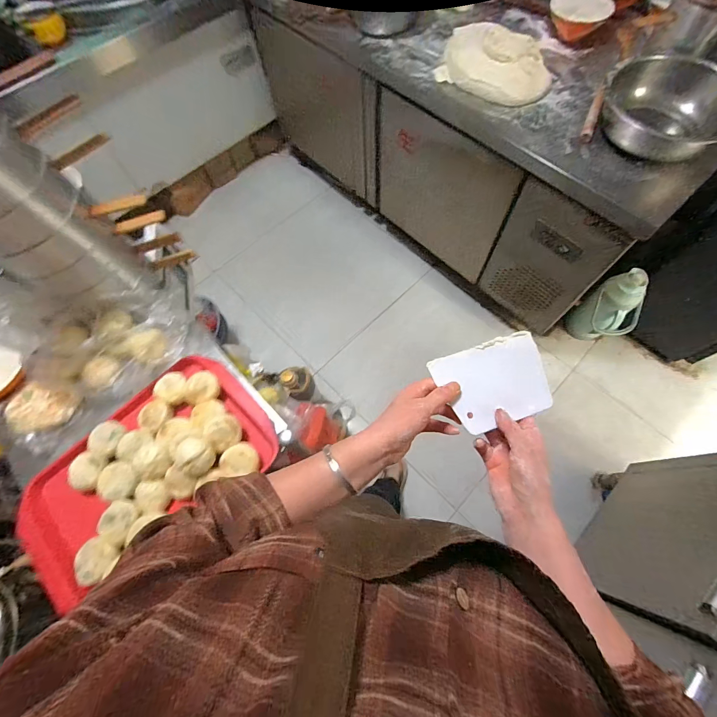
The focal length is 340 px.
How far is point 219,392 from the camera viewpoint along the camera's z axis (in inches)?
26.57

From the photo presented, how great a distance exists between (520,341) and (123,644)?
0.43 m

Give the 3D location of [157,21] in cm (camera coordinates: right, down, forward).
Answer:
(-83.8, -140.2, 141.6)

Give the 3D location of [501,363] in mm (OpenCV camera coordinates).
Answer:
(170, 6, 406)

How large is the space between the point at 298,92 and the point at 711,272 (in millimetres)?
1986

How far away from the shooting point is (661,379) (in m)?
1.41

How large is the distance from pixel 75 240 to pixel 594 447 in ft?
5.88

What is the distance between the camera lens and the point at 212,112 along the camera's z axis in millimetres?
1737

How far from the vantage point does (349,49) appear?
1.23 m

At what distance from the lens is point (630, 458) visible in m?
1.35

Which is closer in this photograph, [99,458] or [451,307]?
[99,458]

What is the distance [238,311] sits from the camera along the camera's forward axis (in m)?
1.74

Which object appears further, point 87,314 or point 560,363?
point 560,363

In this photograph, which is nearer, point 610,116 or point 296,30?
point 610,116

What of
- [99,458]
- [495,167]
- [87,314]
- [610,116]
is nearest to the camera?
[99,458]

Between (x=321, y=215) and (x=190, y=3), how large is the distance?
3.204 ft

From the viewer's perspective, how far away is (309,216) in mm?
1914

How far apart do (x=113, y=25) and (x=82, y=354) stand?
4.975 ft

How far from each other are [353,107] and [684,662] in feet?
6.10

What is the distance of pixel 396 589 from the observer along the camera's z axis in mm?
216

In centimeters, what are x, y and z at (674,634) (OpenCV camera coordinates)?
(59.5, 52.0, 64.0)

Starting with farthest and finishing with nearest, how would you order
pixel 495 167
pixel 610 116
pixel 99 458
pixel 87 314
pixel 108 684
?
1. pixel 495 167
2. pixel 610 116
3. pixel 87 314
4. pixel 99 458
5. pixel 108 684

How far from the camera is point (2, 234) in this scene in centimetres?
54.4
